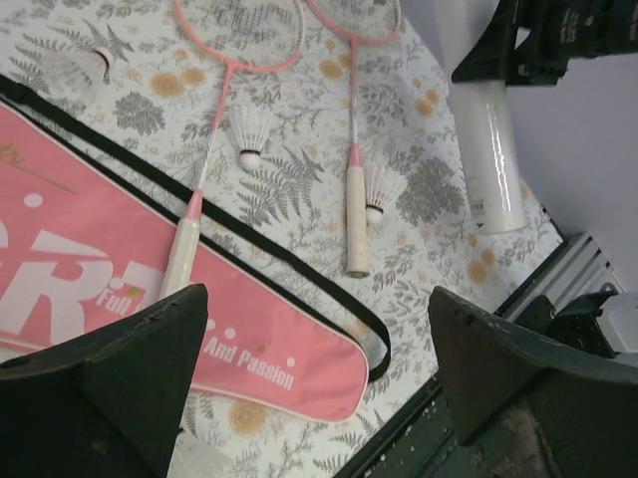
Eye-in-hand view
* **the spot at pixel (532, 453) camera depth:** 75mm
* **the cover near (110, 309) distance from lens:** 393mm
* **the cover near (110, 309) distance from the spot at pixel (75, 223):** 99mm
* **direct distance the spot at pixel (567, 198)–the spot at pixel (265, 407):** 688mm
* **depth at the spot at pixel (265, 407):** 433mm
